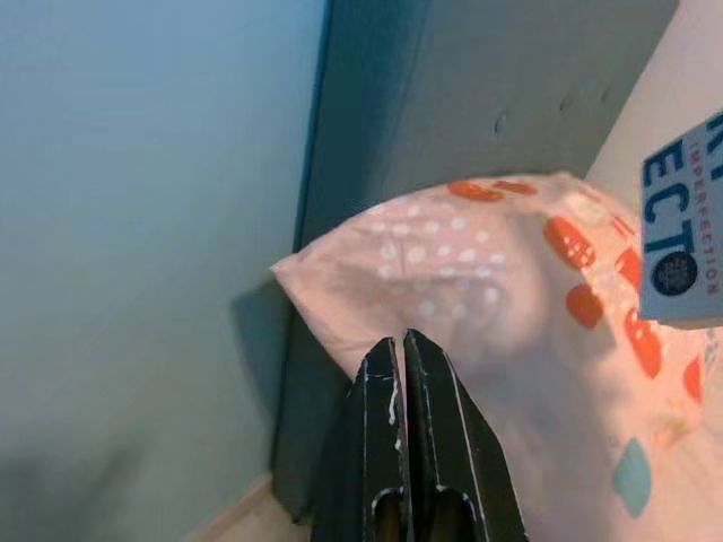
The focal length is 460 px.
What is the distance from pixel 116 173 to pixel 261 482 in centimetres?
67.5

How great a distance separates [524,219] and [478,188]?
6.8 centimetres

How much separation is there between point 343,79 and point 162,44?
0.471ft

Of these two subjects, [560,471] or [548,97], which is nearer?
[560,471]

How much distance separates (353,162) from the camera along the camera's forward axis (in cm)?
39.4

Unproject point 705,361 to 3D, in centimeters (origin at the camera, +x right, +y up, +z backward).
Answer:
(41.6, -11.1, -55.3)

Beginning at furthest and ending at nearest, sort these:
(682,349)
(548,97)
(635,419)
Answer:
(548,97), (682,349), (635,419)

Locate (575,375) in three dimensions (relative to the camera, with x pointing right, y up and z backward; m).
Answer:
(0.172, -0.085, -0.370)

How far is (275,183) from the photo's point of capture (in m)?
0.416

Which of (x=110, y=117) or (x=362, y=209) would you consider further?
(x=362, y=209)

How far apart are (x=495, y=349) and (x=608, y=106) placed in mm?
695

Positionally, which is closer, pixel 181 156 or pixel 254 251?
pixel 181 156

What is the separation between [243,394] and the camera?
0.584 metres

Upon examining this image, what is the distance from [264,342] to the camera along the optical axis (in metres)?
0.550

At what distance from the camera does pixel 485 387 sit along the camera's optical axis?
0.376 meters

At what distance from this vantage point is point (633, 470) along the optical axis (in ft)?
1.187

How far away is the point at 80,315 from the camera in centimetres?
34.0

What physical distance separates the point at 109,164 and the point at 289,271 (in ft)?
0.491

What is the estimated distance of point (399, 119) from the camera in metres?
0.358

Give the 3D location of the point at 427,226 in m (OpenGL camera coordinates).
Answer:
(0.055, 0.039, -0.398)

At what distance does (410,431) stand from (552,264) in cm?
37.3

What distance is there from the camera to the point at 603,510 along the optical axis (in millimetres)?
344

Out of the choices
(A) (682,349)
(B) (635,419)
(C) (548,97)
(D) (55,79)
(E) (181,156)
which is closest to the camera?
(D) (55,79)
